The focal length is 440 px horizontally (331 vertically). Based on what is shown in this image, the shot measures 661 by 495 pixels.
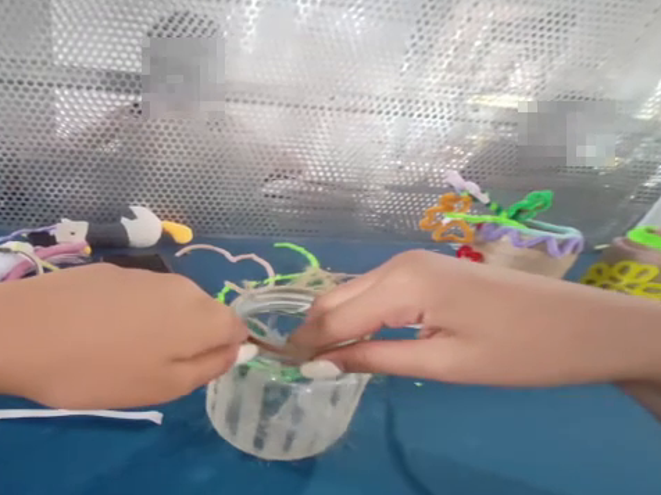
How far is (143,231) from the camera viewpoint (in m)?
0.535

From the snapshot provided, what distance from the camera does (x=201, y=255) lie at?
0.563m

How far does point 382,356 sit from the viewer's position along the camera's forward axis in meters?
0.183

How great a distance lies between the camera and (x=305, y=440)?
8.96 inches

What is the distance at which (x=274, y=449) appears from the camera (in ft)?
0.740

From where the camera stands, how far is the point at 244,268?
1.787 ft

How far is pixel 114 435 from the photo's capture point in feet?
0.754
